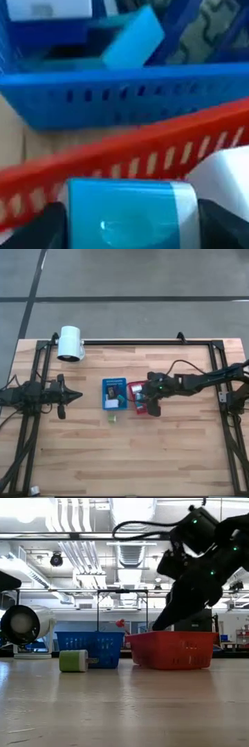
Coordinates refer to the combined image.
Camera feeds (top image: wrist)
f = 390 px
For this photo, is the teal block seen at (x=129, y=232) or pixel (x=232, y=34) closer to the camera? the teal block seen at (x=129, y=232)
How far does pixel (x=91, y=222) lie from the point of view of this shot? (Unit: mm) approximately 100 mm
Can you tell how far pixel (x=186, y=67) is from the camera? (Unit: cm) approximately 14.7 cm
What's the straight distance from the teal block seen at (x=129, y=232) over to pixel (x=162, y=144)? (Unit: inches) approximately 1.8 in
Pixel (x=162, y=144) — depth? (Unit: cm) approximately 13.9 cm
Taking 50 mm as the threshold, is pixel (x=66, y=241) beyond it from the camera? yes
